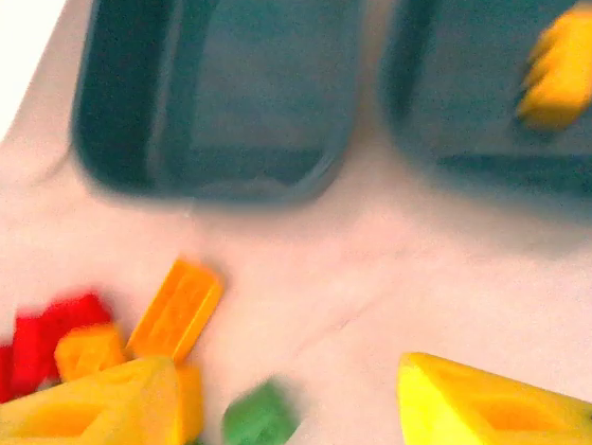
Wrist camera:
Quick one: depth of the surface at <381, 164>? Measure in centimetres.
25.4 centimetres
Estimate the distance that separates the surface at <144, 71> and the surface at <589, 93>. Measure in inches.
10.5 inches
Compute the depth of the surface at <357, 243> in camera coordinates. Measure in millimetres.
250 millimetres
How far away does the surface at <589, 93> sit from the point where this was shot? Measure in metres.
0.202 metres
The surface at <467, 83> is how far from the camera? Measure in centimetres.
24.7 centimetres
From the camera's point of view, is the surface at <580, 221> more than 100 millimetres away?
yes
